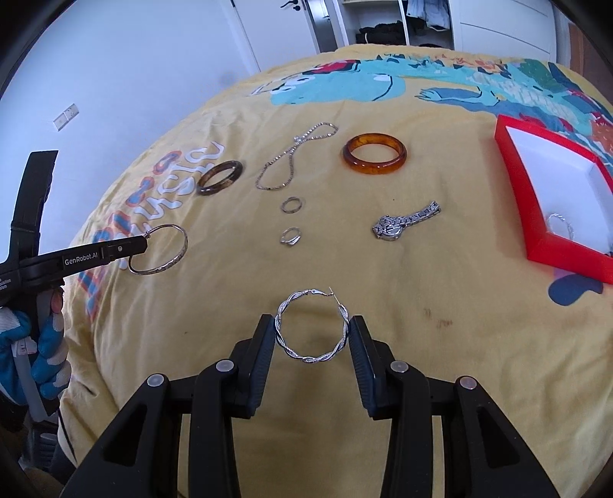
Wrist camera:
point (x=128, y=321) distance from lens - 20 cm
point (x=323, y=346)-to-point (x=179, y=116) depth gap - 119 cm
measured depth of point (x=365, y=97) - 36 cm
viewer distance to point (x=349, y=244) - 19 cm
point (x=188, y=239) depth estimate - 25 cm
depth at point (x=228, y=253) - 22 cm
